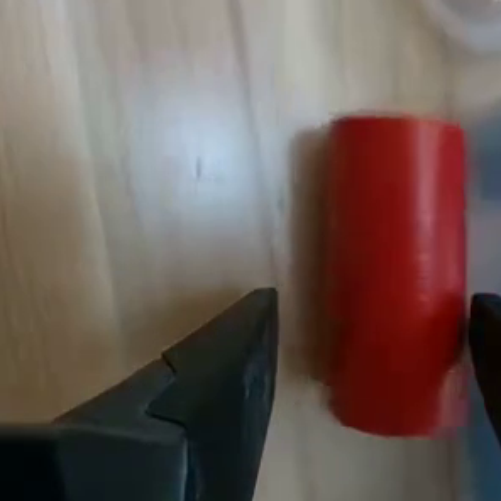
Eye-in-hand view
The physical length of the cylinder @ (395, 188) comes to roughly 61 mm.
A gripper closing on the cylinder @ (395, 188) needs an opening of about 28 mm.
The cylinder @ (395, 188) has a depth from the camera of 104 mm.
